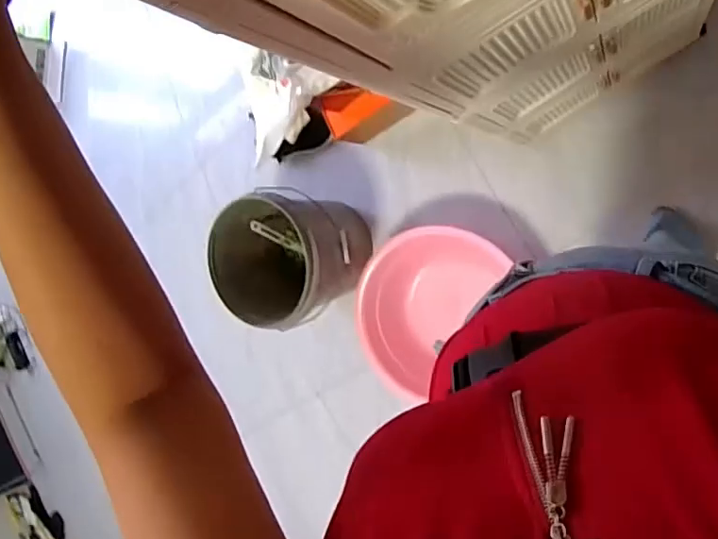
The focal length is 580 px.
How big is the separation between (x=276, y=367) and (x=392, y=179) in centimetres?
69.4

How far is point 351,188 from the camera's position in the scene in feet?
5.328

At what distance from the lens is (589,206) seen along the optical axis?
131.3 centimetres

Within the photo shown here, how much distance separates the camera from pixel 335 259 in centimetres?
137.0

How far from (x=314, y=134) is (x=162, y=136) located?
2.222 feet

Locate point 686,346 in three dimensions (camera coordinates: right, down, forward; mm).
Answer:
(157, 44, 253)

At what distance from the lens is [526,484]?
253 mm

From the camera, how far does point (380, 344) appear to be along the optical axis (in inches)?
58.27

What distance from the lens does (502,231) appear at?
1.429 metres

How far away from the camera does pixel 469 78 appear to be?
27.76 inches

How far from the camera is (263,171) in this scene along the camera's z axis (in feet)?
5.592

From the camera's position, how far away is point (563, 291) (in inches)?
15.96

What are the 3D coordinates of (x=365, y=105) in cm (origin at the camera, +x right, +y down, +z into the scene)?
(0.7, -39.6, 139.5)

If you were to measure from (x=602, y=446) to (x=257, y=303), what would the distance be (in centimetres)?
126.4

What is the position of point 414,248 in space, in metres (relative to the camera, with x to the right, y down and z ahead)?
(0.140, -0.054, 1.464)
